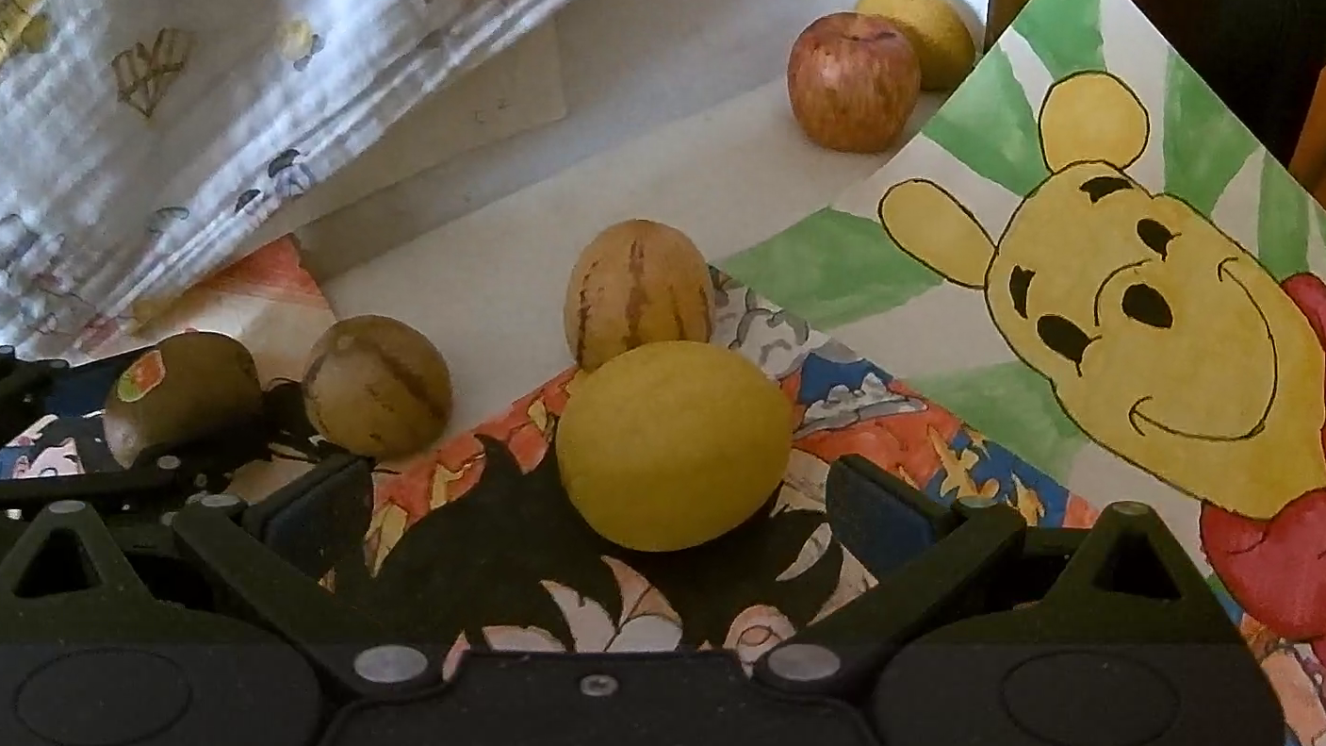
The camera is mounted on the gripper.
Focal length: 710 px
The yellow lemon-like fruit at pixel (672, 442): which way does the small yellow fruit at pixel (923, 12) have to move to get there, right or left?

Left

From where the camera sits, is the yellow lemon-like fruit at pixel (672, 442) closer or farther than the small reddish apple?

Closer

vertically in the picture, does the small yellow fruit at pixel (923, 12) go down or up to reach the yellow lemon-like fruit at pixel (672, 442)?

Down

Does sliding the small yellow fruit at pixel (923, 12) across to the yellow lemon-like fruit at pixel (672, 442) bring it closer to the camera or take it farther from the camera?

Closer

